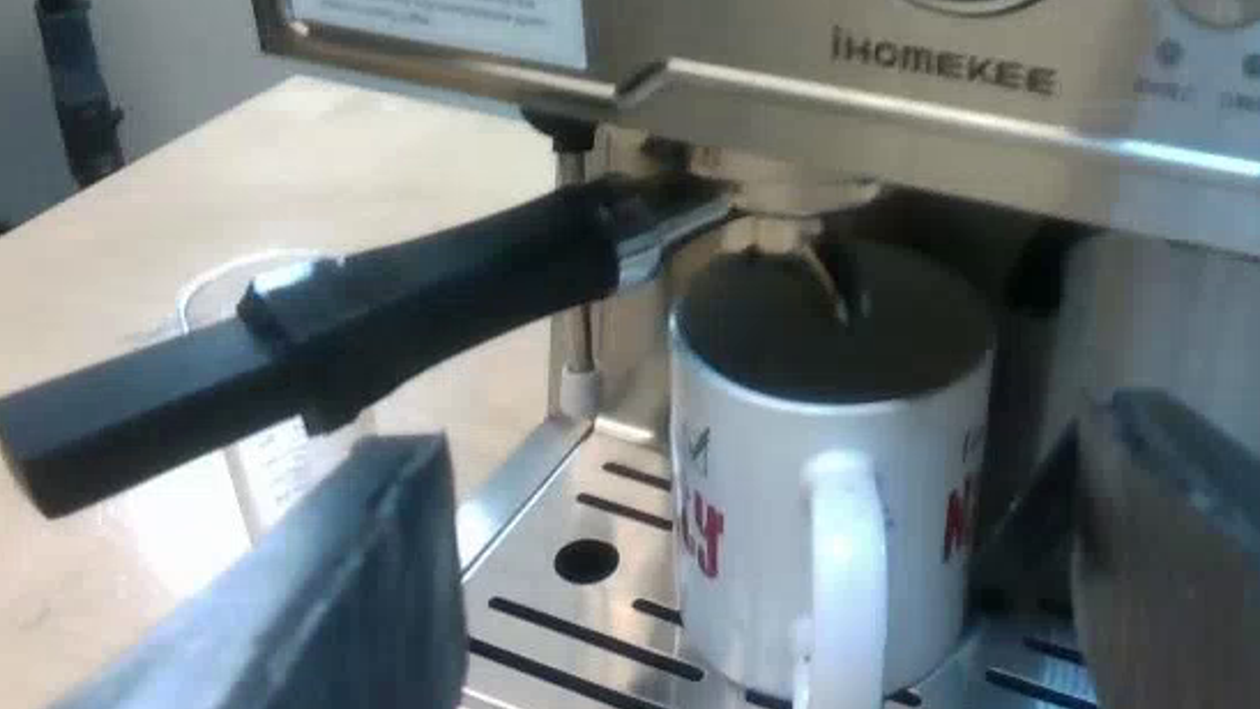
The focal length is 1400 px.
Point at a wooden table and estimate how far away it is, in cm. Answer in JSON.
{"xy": [245, 166], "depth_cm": 73.5}
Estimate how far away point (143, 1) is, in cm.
147.2
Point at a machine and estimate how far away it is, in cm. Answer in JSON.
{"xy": [752, 51], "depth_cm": 25.1}
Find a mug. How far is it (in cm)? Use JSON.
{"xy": [832, 466], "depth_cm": 31.7}
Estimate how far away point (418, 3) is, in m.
0.278
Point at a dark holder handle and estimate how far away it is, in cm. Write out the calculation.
Pixel: (337, 328)
Opposite edges: (295, 267), (346, 420)
Apparent size = √((346 − 295)² + (420 − 267)²) = 161 px
True size ≈ 3.1 cm
Distance from the camera = focal length × true size ÷ apparent size = 1400 × 3.1 ÷ 161 = 27.0 cm
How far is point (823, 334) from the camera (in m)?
0.339
